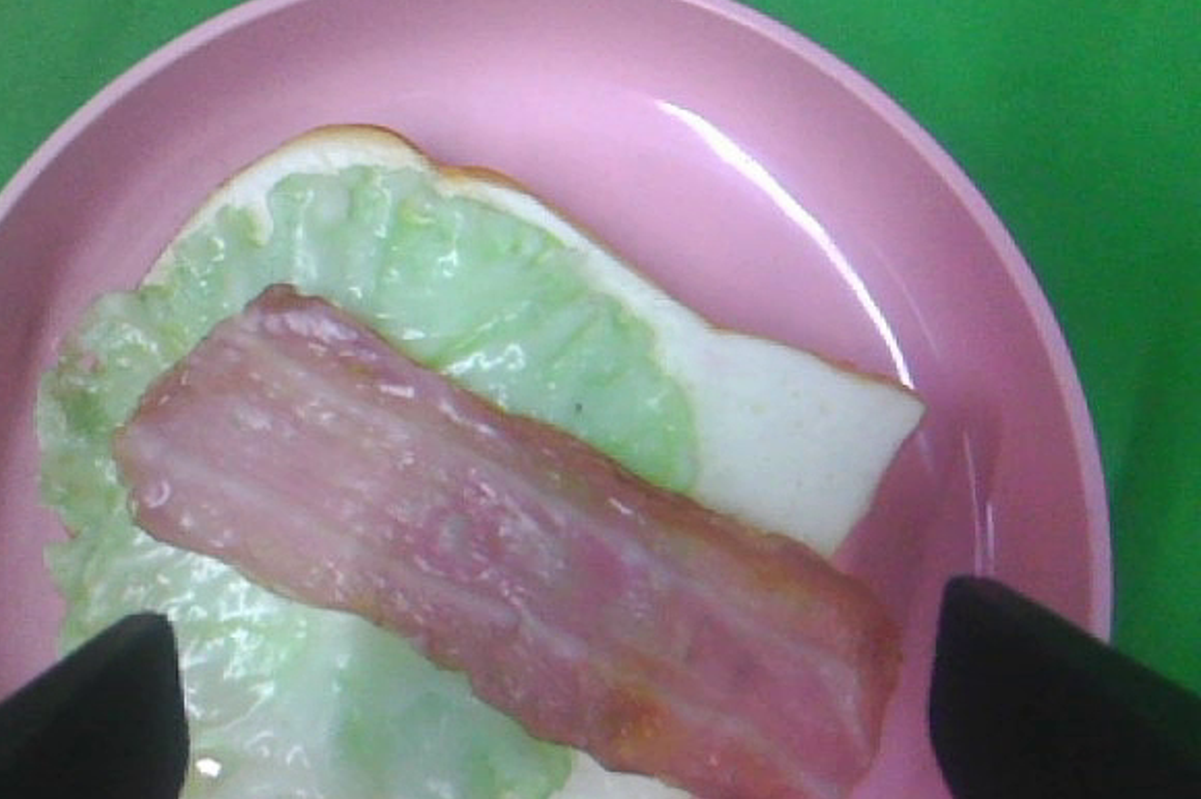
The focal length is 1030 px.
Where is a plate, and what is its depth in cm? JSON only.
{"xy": [696, 133], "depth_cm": 20.1}
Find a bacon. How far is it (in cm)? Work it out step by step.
Position in the image: (665, 636)
Edges: (161, 381), (876, 746)
Span in pixels = sqrt((876 - 161)^2 + (746 - 381)^2) = 803 px
Real span ≈ 13.8 cm
Distance = focal length * real span / span in pixels = 1030 * 13.8 / 803 = 17.7 cm
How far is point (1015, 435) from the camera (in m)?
0.178
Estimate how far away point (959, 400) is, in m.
0.186
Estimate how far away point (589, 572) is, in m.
0.170
